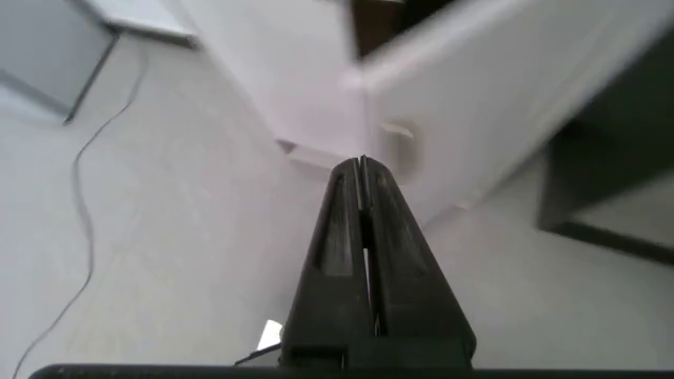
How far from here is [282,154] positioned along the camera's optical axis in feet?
3.844

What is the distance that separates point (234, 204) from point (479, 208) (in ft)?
2.554

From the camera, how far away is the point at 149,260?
1.166 metres

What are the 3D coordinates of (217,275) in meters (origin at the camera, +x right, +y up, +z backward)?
(-0.381, -0.280, -1.117)

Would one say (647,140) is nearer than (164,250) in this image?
Yes

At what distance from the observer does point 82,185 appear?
4.129 feet

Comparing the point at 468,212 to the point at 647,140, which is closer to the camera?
the point at 647,140

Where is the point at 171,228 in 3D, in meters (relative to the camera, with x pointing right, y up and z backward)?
(-0.559, -0.136, -1.174)

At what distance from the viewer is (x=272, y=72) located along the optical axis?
0.645 metres

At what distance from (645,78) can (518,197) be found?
440 mm

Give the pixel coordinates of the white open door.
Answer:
(495, 105)

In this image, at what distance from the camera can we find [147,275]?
115.7cm

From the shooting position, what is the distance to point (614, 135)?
675mm

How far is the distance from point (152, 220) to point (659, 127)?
1.341m

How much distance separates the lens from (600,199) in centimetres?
66.4

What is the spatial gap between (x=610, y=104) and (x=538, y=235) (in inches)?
15.99

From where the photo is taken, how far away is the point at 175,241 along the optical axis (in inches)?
45.76

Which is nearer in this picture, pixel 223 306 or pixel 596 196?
pixel 596 196
